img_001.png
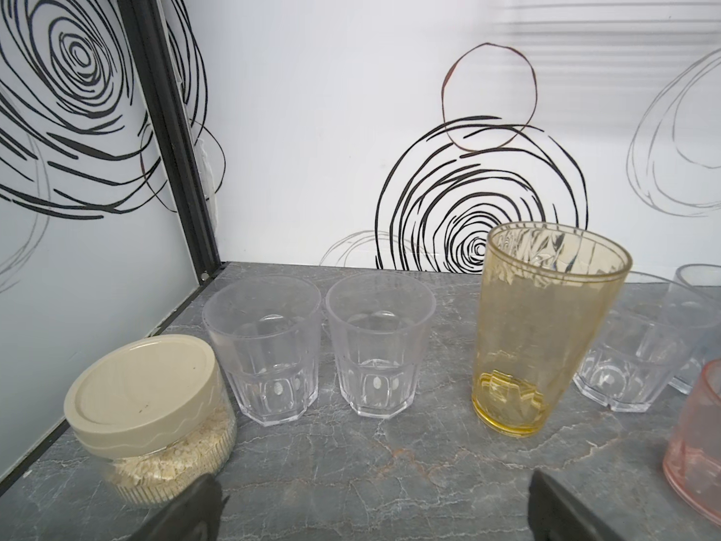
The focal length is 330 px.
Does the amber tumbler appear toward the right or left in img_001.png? right
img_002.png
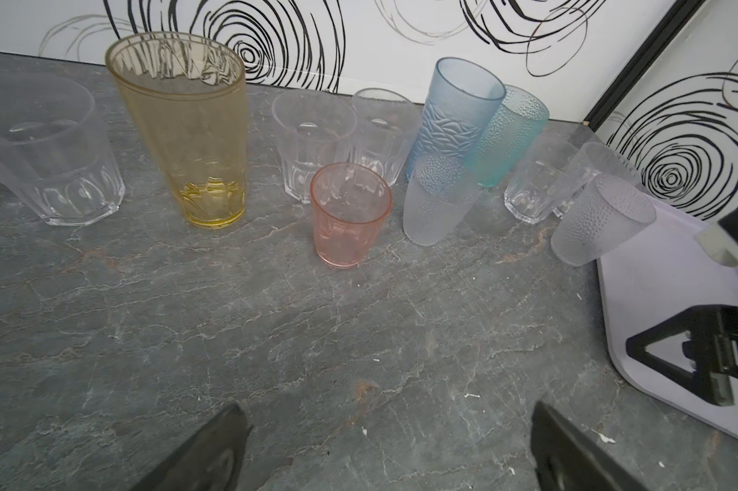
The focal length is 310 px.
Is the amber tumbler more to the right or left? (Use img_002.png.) left
